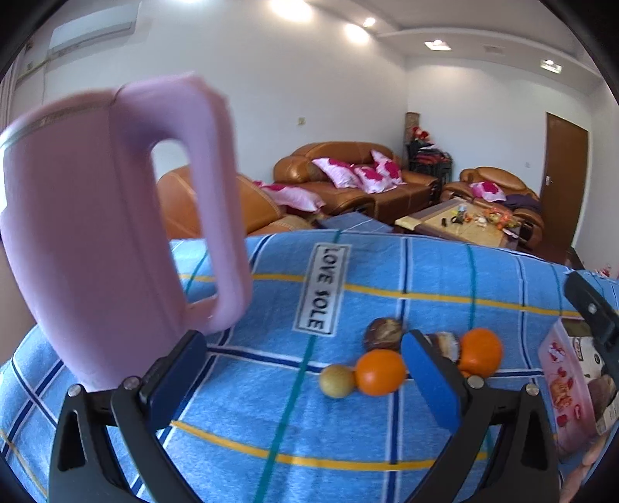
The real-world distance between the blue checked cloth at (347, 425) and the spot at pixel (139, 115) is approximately 21.8 centimeters.
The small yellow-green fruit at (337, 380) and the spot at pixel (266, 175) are 235.4 centimeters apart.
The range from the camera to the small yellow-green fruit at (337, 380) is 14.8 centimeters.
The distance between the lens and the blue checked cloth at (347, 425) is 13.2 centimeters.
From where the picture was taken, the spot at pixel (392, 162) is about 269.7 centimeters away.
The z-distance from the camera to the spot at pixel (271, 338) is 19.5 centimeters.
